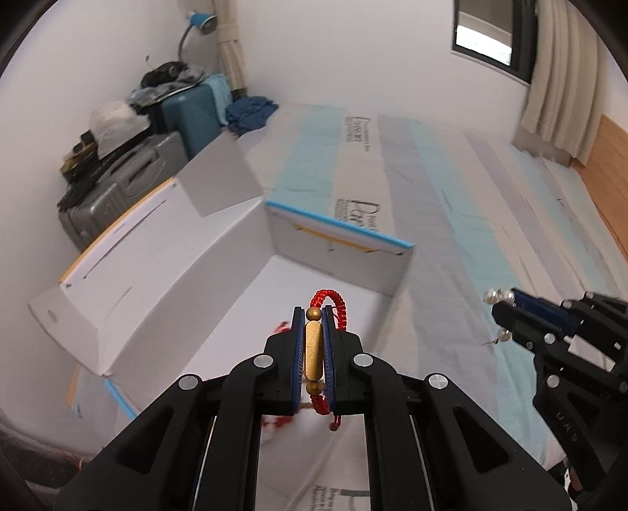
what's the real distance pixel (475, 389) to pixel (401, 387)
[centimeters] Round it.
Just about 33 cm.
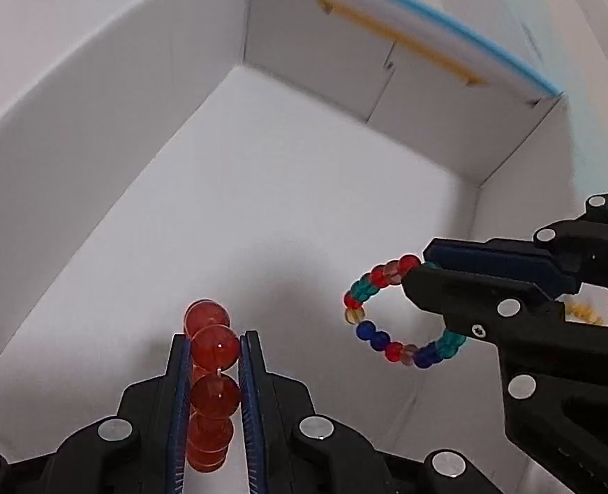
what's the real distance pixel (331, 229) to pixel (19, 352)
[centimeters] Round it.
Just about 20 cm.
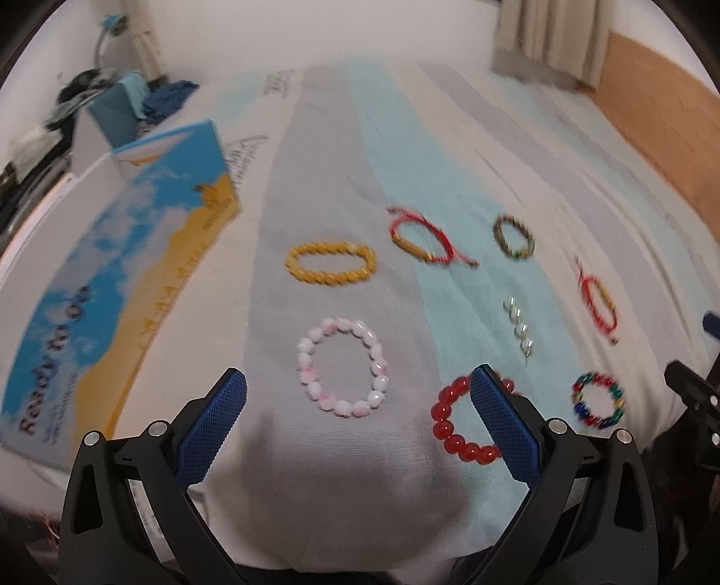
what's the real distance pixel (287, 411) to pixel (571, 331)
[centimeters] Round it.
Just about 26 cm.
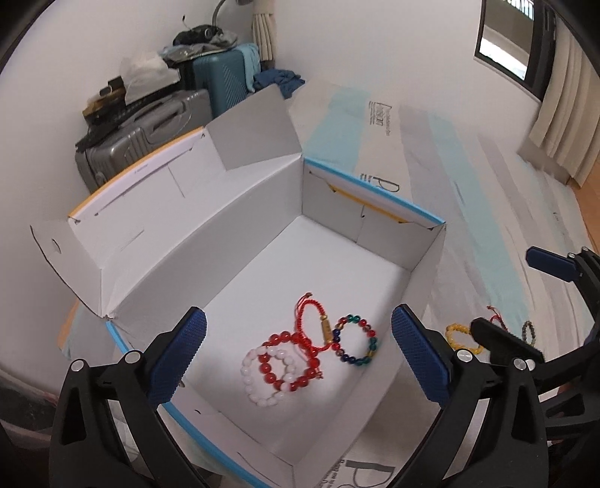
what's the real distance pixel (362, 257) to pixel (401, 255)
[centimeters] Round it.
Just about 6 cm.
